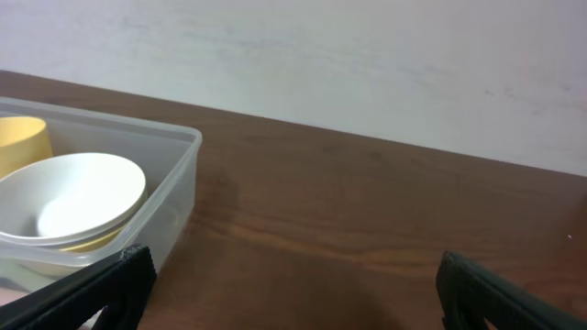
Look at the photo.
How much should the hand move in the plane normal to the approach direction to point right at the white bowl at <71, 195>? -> Left by 22.5 cm, down by 8.4 cm.
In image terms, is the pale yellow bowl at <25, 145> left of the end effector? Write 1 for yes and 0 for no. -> 1
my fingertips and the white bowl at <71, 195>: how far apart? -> 30.5 cm.
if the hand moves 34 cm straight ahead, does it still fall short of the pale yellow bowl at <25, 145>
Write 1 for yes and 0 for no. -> 0
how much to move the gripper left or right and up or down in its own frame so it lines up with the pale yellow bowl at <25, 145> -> Left by 24.8 cm, down by 2.7 cm.
